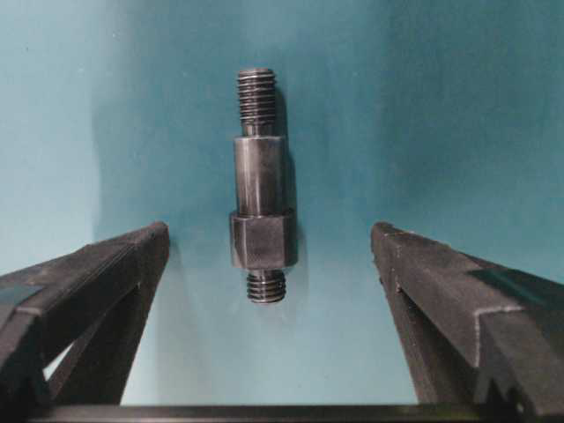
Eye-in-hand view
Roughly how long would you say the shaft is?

6.4 centimetres

